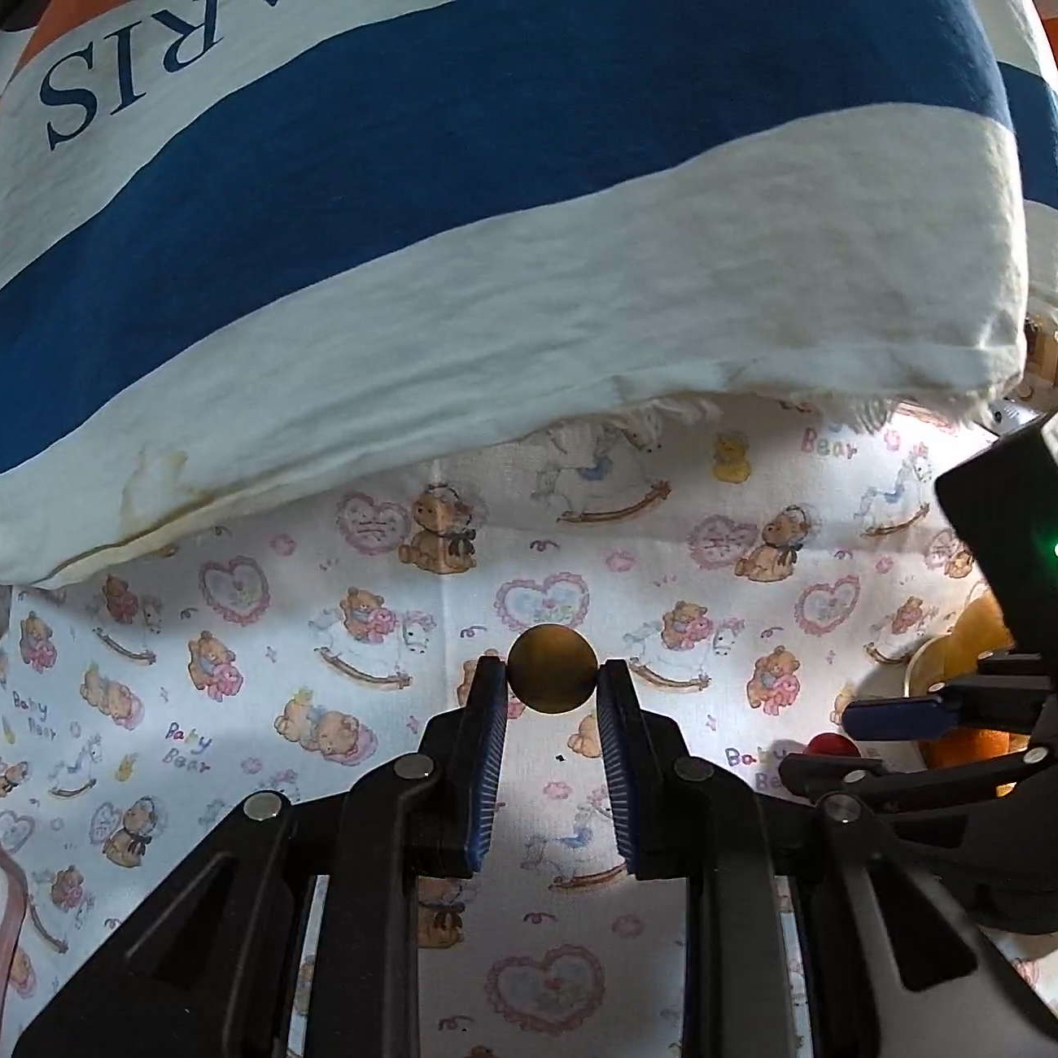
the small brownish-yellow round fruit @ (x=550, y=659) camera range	12cm
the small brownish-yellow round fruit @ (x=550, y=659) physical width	2cm
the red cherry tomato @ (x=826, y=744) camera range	17cm
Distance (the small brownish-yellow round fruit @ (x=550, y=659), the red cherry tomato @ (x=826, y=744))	14cm
